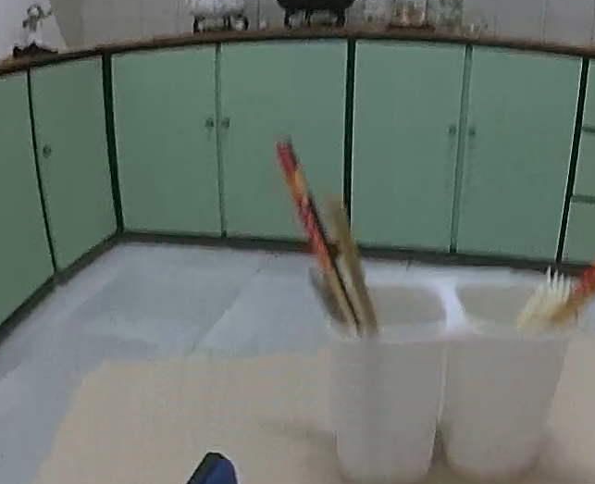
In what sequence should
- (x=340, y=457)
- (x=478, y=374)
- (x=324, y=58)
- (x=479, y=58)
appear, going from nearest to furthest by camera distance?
(x=478, y=374) → (x=340, y=457) → (x=479, y=58) → (x=324, y=58)

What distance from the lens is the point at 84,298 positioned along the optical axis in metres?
1.805

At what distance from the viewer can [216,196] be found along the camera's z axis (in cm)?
206.8

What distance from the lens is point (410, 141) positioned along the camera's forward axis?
1.784 meters

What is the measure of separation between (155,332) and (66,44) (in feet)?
5.432

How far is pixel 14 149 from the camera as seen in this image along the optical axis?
159.4 centimetres

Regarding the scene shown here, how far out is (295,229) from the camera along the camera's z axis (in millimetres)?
2024

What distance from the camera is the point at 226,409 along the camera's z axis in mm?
439

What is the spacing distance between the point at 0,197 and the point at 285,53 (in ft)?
3.281

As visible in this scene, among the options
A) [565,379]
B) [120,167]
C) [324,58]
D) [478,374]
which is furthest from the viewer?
[120,167]

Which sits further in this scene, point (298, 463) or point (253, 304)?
point (253, 304)

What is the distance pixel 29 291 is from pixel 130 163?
0.656 m

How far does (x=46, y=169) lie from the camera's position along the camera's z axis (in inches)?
69.59

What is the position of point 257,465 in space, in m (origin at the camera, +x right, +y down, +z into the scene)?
(-0.032, 0.155, 0.377)

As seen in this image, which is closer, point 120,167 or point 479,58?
point 479,58

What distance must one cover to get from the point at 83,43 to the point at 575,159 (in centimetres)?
228.8

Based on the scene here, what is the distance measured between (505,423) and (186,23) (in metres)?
2.451

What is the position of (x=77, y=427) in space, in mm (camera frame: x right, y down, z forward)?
(-185, 142, 421)

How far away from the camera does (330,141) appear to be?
73.46 inches

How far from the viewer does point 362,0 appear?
185.5 cm

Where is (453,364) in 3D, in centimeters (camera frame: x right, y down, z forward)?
(9.0, 7.1, 31.6)

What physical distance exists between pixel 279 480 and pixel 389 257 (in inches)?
64.16

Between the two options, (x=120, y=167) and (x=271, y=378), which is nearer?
(x=271, y=378)
